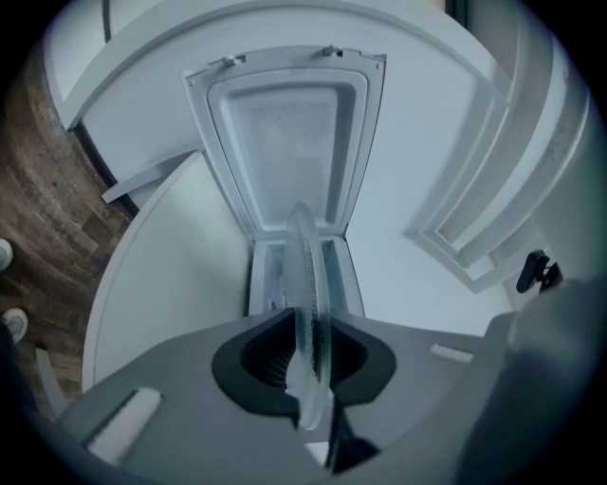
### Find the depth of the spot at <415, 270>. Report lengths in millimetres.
670 millimetres.

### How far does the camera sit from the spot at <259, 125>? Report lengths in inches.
6.0 inches.

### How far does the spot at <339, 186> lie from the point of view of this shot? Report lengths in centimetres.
23.9 centimetres.

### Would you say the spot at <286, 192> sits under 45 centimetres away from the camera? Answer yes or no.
Yes.

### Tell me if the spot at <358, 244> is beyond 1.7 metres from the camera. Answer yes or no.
No.

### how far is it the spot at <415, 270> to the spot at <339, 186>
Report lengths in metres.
0.767 metres.

